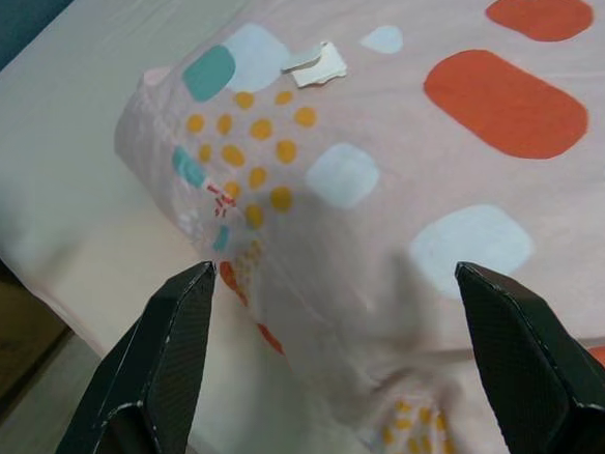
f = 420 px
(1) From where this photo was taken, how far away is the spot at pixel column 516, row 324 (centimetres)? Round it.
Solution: 8 cm
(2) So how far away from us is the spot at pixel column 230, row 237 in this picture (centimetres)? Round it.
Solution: 25 cm
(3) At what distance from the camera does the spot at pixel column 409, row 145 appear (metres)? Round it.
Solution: 0.19 m
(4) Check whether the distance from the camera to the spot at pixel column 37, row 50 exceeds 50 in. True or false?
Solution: false
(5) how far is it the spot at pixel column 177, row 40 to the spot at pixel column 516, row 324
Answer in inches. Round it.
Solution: 22 in
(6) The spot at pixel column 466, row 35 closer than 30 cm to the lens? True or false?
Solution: true
